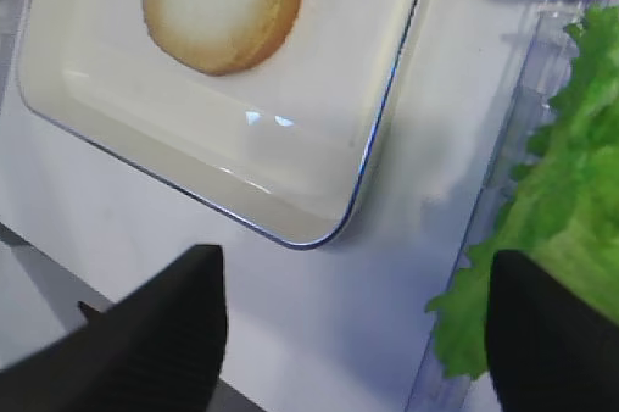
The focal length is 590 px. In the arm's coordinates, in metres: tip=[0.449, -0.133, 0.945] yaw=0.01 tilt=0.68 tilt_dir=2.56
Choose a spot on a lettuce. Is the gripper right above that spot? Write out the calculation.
Lettuce: at (594, 211)
Going straight down, the gripper lands at: (495, 233)
Offset right in the picture: about 0.033 m
Offset up in the picture: about 0.011 m
Picture right, in the arm's axes = (cos(yaw), sin(yaw)) = (cos(0.01), sin(0.01)) = (1.000, 0.010)
Picture up, in the arm's axes = (-sin(yaw), cos(yaw)) = (-0.010, 1.000)
Move = offset right * picture right + offset up * picture up = 0.033 * (1.000, 0.010) + 0.011 * (-0.010, 1.000) = (0.033, 0.011) m
Target = tip + move = (0.449, -0.133) + (0.033, 0.011) = (0.482, -0.122) m
Distance to move = sqrt(0.033^2 + 0.011^2) = 0.035 m
Lined up (within 0.02 m)? 0.035 >= 0.02, so no
